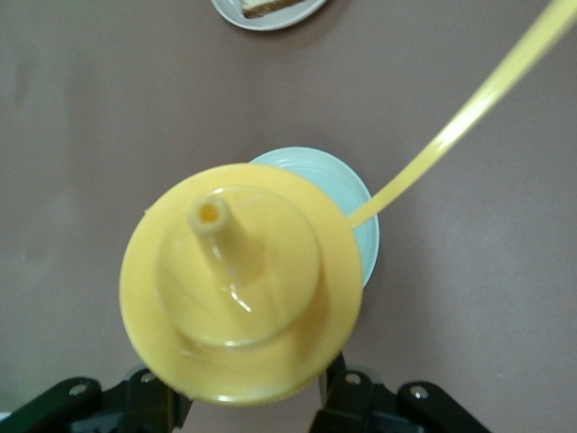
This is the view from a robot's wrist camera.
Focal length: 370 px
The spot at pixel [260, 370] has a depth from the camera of 106 millimetres.
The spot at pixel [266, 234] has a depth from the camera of 106 millimetres.
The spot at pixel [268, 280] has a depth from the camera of 103 millimetres.
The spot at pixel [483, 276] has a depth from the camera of 356 millimetres.
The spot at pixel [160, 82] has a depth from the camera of 527 millimetres.
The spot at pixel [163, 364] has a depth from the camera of 103 millimetres.
